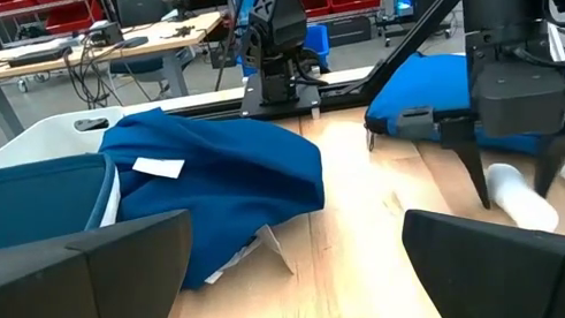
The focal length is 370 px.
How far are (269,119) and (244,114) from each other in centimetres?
4.1

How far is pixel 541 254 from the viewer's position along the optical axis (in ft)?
0.217

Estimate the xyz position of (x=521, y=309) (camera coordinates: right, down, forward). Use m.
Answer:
(0.045, 0.028, 0.070)

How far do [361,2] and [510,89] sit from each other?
3.696 meters

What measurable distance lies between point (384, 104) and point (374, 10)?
349.9cm

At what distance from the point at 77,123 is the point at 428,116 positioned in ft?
1.611

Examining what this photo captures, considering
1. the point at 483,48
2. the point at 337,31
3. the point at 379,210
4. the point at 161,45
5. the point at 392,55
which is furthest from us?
the point at 337,31

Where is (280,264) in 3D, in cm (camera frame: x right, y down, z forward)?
(-0.2, 9.4, 33.2)

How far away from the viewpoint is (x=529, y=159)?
1.319ft

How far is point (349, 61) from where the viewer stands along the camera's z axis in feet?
10.728

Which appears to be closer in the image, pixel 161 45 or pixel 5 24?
pixel 161 45

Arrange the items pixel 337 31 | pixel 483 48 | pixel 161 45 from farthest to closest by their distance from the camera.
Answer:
pixel 337 31, pixel 161 45, pixel 483 48

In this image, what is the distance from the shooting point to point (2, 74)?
1.732m

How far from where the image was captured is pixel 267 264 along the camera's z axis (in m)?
0.334

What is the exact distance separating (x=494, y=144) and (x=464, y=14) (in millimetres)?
168

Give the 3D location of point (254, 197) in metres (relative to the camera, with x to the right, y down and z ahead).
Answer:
(-0.024, 0.033, 0.320)

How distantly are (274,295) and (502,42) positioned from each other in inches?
10.40

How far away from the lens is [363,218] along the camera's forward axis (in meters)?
0.367

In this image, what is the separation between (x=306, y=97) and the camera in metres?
0.602

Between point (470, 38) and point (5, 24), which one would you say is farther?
point (5, 24)

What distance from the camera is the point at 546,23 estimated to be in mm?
284

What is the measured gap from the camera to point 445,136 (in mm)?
327

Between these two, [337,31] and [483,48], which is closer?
[483,48]
